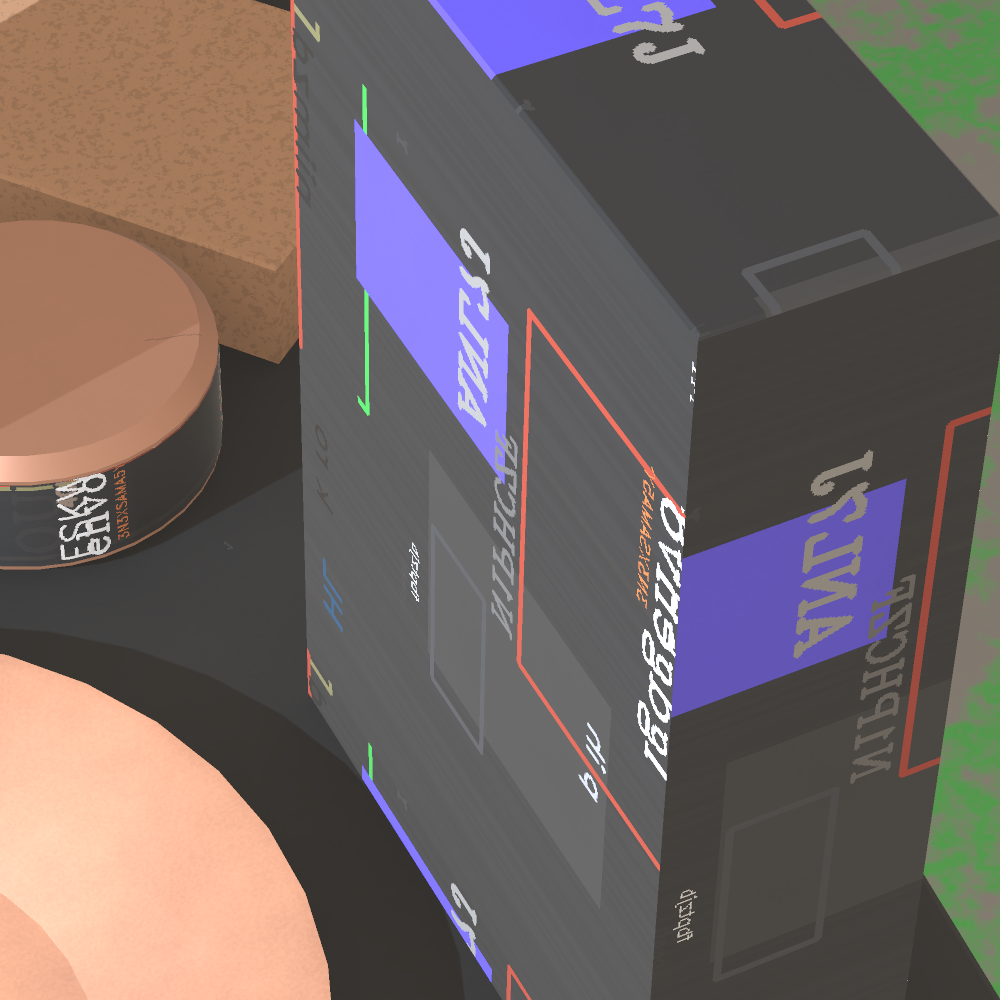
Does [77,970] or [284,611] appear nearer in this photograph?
[77,970]

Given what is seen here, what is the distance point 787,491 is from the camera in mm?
623

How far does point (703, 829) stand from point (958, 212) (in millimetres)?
126

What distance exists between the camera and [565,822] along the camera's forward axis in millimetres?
714

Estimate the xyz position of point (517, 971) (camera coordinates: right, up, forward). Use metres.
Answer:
(0.003, -0.092, 0.768)

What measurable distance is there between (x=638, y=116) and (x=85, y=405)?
0.845ft

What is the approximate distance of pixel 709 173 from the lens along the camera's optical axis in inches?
24.21

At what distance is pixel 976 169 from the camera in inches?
82.99

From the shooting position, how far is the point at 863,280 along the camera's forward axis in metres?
0.598

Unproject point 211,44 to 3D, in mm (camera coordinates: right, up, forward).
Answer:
(-70, 110, 949)

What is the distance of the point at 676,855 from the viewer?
67.6cm

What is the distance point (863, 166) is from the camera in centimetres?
61.7

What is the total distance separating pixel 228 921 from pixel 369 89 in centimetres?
18.4

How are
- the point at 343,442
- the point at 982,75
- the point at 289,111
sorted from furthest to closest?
the point at 982,75
the point at 289,111
the point at 343,442

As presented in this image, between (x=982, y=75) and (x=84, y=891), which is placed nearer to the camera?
(x=84, y=891)

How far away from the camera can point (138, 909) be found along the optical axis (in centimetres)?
78.6

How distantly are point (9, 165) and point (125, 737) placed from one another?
0.170 m

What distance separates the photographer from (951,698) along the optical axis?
1837mm

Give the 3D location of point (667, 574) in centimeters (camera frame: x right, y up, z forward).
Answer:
(2.7, -1.2, 63.0)

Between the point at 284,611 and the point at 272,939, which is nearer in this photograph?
the point at 272,939

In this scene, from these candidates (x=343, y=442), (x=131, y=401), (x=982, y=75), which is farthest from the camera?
(x=982, y=75)

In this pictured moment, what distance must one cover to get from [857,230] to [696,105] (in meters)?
0.038

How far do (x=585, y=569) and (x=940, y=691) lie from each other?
0.068 m
